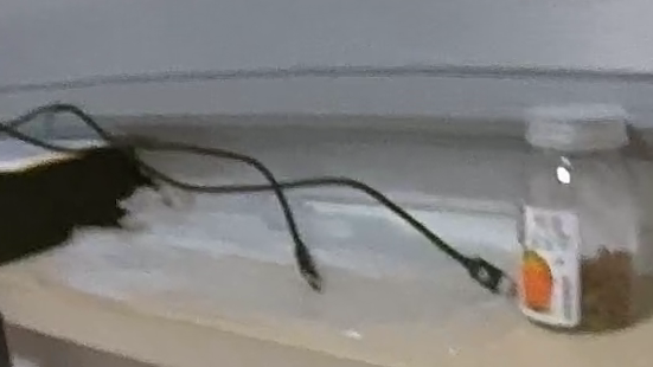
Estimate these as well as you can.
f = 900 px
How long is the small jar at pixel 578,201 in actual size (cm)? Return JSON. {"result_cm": 8.6}
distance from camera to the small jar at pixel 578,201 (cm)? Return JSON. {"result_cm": 33.7}
